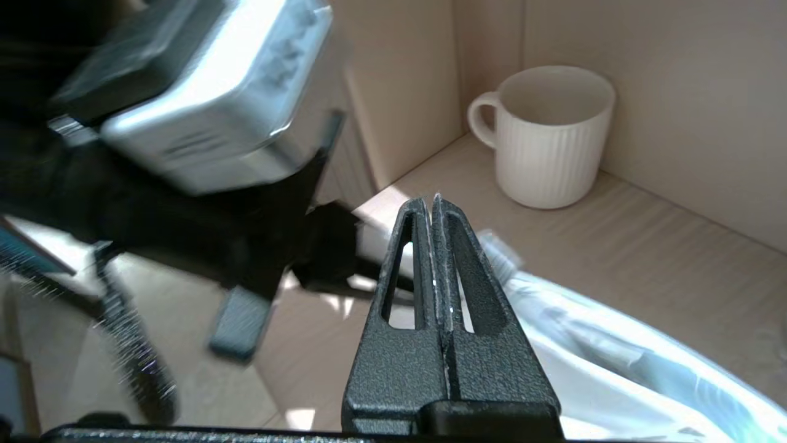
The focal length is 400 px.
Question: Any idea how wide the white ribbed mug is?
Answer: 10.4 centimetres

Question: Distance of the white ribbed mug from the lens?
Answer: 35.0 centimetres

